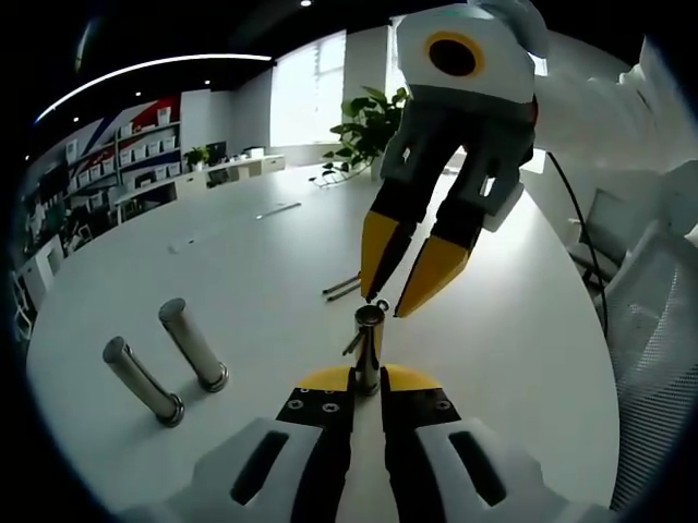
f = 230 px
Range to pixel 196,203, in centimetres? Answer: 56.5
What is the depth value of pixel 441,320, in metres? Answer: 0.189
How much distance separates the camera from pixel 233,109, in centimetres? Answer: 383.5
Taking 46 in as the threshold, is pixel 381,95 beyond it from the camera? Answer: no
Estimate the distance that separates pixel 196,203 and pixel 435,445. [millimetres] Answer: 789
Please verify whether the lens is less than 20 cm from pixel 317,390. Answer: yes
